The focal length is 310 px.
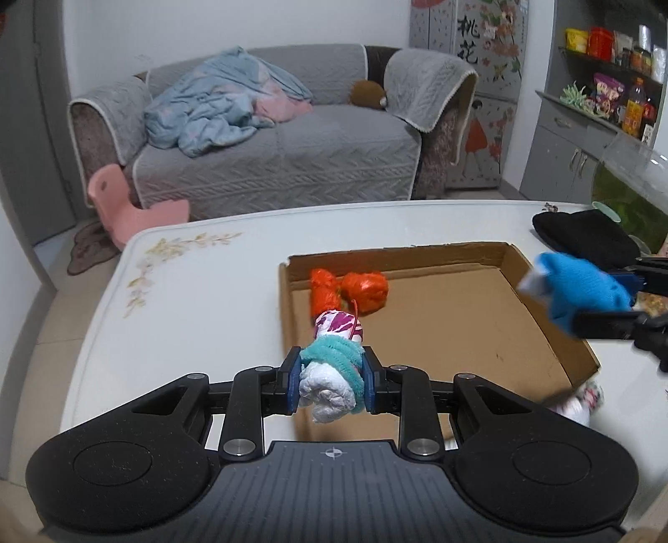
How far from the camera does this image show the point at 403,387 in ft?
0.307

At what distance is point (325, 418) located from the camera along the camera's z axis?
122 mm

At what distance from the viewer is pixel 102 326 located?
333mm

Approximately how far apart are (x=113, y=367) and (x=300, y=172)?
0.988 meters

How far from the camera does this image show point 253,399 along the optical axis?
83 mm

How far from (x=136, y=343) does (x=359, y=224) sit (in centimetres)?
37.5

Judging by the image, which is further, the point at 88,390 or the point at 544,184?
the point at 544,184

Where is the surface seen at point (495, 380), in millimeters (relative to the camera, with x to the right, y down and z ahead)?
(172, 105, 288)

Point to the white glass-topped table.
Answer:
(201, 318)

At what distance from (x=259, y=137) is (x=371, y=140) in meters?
0.434

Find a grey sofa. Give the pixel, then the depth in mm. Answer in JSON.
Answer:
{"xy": [292, 167], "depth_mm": 1107}

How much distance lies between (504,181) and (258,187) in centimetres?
142.5

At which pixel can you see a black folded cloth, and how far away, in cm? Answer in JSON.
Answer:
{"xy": [585, 234], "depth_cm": 42.4}

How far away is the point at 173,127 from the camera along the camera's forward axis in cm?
101.1

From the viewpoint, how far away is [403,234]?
0.484m

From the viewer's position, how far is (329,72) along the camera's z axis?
4.445ft

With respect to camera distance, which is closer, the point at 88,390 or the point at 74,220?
the point at 88,390

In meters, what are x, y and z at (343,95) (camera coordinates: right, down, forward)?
(0.057, -0.975, 1.430)

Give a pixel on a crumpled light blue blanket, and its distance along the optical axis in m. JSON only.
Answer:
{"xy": [209, 113], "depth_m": 1.019}

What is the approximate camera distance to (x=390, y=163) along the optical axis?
3.858 ft

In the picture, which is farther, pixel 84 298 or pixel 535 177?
pixel 535 177

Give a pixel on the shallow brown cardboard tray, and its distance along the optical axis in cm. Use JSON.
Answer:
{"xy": [459, 330], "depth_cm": 33.8}
